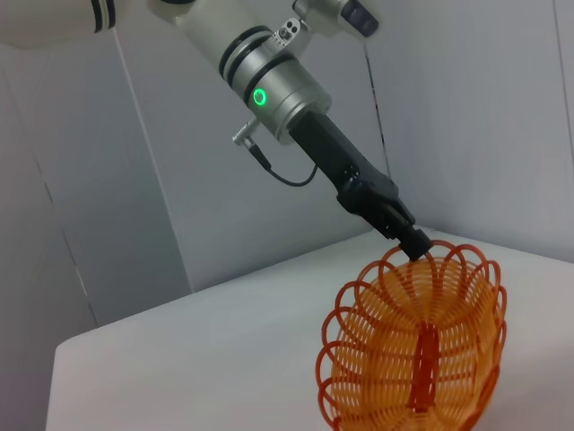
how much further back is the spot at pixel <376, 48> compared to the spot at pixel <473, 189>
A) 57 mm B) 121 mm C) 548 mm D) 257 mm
B) 121 mm
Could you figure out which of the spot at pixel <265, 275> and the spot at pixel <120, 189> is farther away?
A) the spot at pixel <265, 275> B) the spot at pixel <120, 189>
B) the spot at pixel <120, 189>
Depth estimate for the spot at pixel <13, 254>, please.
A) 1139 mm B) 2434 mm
A) 1139 mm
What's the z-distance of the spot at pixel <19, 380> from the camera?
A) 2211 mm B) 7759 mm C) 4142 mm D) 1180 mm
D) 1180 mm
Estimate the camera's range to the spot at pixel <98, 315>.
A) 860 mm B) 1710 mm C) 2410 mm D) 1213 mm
D) 1213 mm
